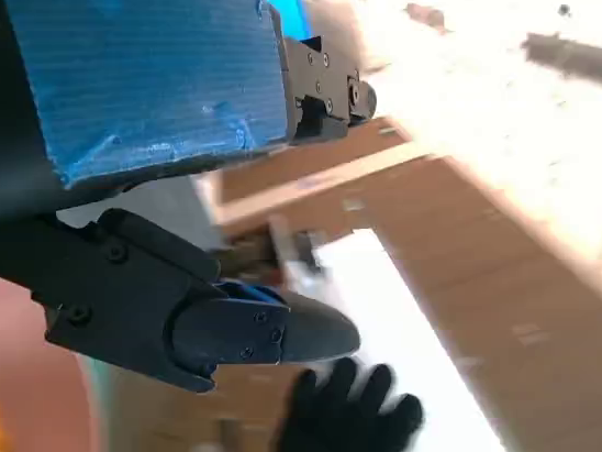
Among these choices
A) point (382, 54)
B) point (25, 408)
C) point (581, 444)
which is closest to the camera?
point (25, 408)

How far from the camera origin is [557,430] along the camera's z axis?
182.9 centimetres

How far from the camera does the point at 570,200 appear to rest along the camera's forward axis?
116.07 inches

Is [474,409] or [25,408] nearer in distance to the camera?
[25,408]

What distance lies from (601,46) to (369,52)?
8.235ft

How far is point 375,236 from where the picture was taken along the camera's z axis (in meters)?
3.087

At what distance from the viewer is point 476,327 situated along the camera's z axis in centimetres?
233.2

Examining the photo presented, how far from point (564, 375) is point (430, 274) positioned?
0.905 metres

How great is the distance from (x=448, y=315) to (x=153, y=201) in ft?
6.161

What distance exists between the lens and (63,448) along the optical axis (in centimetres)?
31.5

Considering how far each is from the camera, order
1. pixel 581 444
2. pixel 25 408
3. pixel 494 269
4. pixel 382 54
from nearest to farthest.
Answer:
pixel 25 408, pixel 581 444, pixel 494 269, pixel 382 54

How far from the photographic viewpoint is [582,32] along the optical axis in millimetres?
2652

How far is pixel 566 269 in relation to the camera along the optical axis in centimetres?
252.7

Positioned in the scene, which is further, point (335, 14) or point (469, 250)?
point (335, 14)

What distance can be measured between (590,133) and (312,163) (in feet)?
7.319

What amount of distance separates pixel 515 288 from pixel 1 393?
8.635 ft

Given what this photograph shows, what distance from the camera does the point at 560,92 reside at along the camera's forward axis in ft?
9.464

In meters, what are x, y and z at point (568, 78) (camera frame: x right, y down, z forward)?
(1.751, -0.964, 2.813)

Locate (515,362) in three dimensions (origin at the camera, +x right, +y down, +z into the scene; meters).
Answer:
(1.060, 0.673, 2.121)

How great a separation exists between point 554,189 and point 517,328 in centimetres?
128.5

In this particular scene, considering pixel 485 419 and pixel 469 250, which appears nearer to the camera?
pixel 485 419

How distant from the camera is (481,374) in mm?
2103

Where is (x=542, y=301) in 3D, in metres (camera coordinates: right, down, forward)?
(1.335, 0.420, 2.380)
